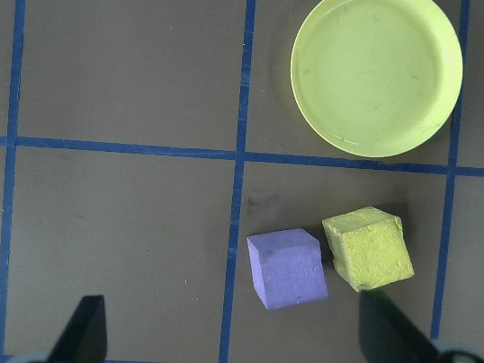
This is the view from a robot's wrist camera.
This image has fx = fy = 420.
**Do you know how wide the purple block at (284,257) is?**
approx. 2.7 in

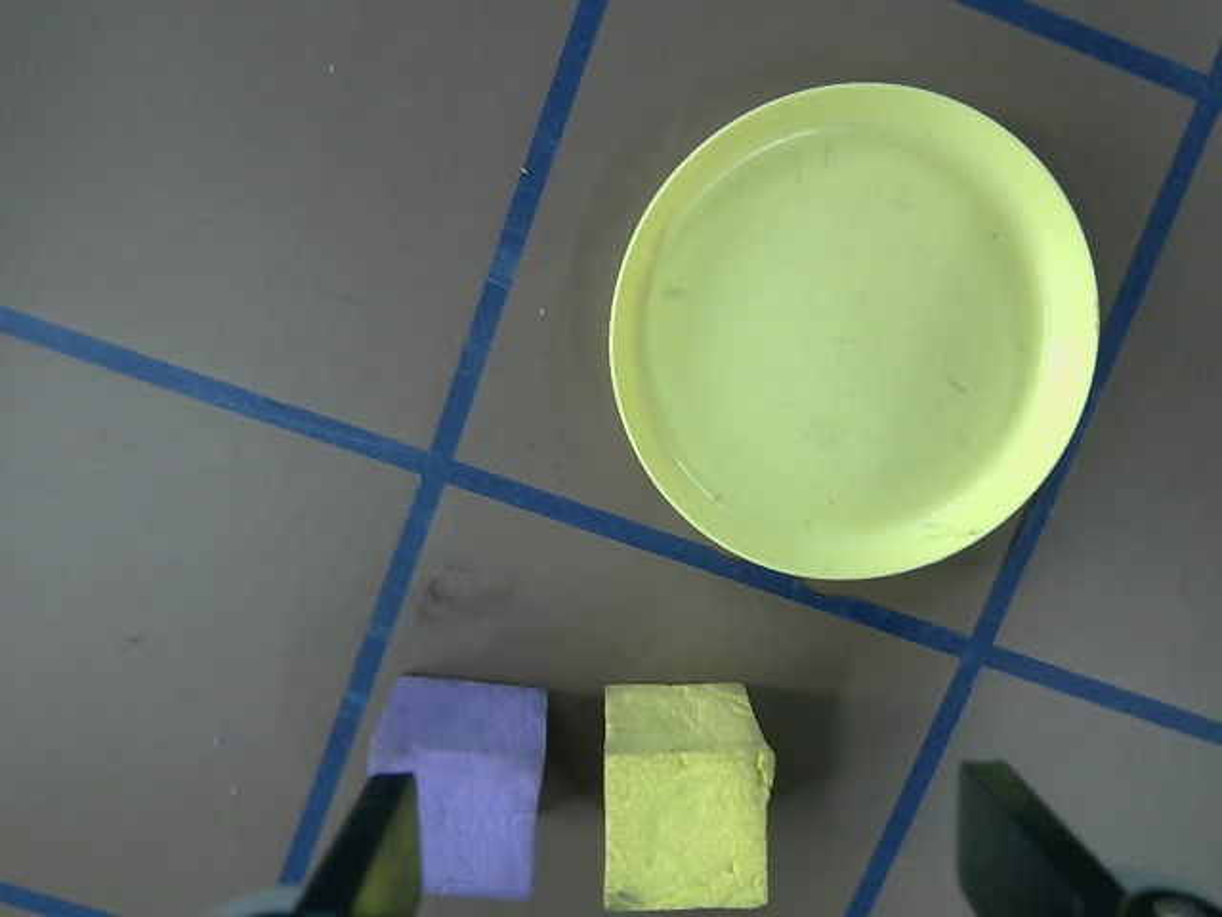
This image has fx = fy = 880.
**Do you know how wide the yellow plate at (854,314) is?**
approx. 7.2 in

